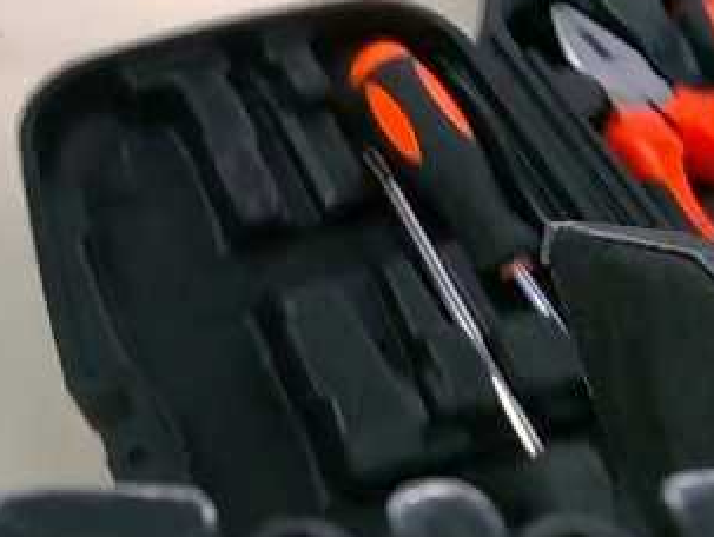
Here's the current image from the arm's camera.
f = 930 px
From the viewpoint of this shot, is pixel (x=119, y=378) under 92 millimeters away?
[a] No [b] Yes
a
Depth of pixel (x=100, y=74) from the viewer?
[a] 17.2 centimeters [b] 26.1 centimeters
b
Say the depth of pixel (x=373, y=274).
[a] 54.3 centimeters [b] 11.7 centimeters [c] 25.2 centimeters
c
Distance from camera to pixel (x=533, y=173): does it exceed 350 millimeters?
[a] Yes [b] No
b
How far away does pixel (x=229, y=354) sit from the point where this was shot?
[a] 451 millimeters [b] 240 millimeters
b
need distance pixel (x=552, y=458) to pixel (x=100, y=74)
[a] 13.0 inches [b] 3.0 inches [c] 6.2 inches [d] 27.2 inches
c
